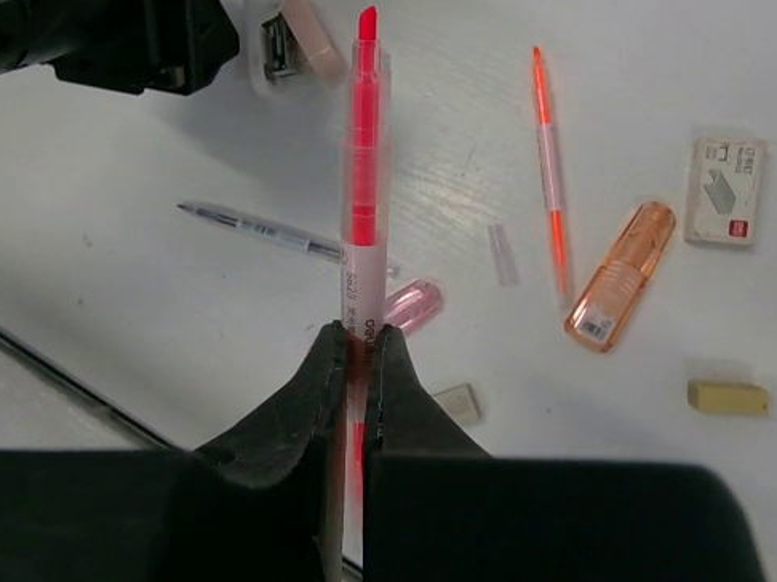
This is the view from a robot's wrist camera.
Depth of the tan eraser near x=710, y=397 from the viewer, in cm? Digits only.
31.2
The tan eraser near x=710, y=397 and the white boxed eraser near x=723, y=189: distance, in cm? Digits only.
10.5
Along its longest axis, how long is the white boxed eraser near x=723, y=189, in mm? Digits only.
53
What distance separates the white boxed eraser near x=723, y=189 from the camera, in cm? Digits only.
31.5
